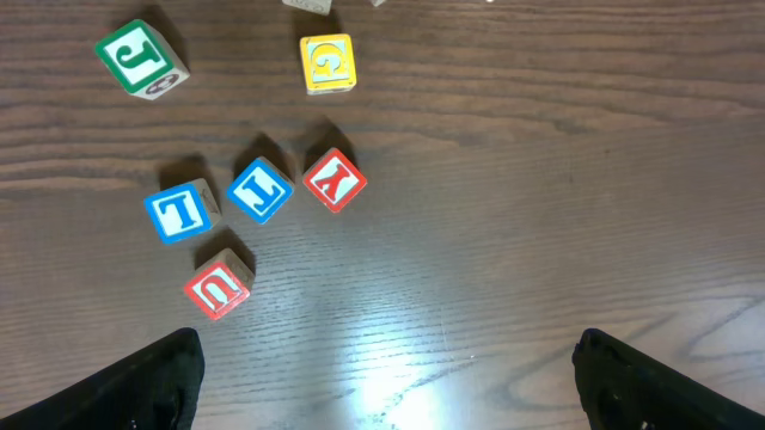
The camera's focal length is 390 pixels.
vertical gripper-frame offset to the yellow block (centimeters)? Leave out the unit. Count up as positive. +6
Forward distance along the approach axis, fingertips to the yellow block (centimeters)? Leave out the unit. 18
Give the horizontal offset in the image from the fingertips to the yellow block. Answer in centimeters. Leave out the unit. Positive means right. -4
